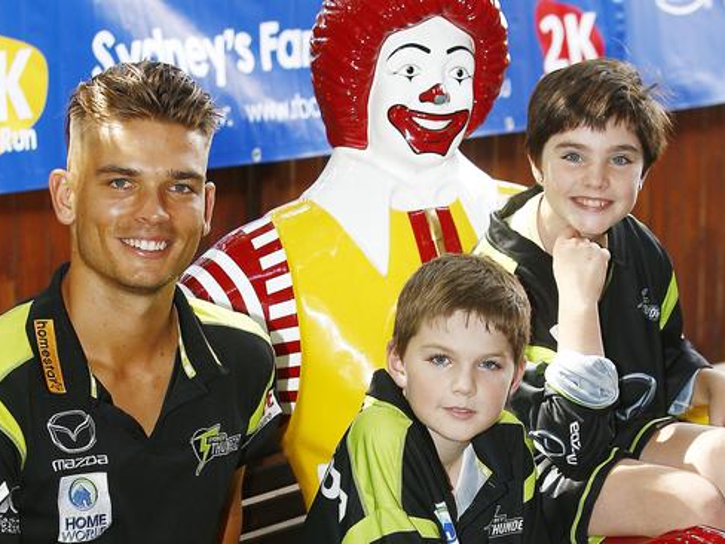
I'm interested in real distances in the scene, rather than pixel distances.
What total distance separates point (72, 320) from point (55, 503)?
0.27m

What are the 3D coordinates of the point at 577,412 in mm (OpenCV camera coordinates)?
(349, 228, 2609)

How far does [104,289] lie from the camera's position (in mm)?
2362

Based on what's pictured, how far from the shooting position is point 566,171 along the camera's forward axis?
2.76 metres

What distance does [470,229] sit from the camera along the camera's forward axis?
290 centimetres

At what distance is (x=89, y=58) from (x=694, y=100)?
8.55 feet

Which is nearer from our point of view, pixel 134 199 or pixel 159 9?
pixel 134 199

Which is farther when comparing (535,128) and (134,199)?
(535,128)

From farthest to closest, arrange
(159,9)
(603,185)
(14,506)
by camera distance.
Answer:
1. (159,9)
2. (603,185)
3. (14,506)

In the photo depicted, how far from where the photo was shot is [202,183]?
2.42 metres

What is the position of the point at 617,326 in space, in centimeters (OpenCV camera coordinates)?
(46, 10, 287)

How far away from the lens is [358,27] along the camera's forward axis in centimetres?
278

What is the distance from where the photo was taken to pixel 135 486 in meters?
2.36

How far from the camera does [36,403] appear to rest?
7.47 feet

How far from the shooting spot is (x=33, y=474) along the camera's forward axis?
7.50ft

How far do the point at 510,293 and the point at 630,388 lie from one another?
0.49 metres

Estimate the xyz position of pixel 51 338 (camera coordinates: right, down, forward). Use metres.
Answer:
(-0.45, 0.10, 2.31)

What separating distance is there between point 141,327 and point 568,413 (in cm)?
71

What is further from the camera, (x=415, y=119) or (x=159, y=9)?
(x=159, y=9)

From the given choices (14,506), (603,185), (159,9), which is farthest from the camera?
(159,9)

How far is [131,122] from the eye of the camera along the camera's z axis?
7.63 ft

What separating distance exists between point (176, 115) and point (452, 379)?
57 centimetres

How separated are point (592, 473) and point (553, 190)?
0.49 m
